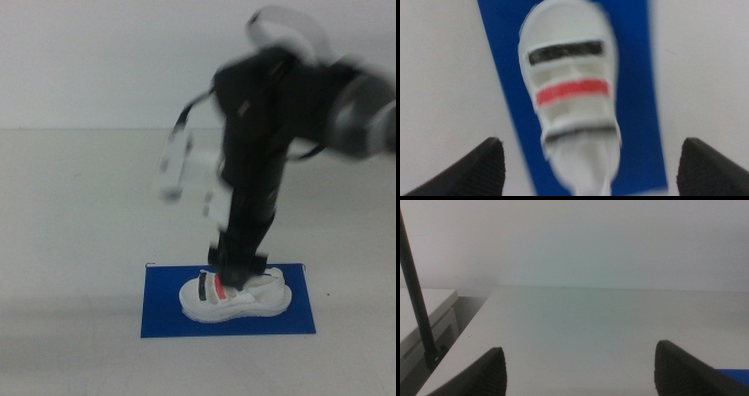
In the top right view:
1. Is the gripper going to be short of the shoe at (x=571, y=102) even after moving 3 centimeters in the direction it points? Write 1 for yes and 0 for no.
1
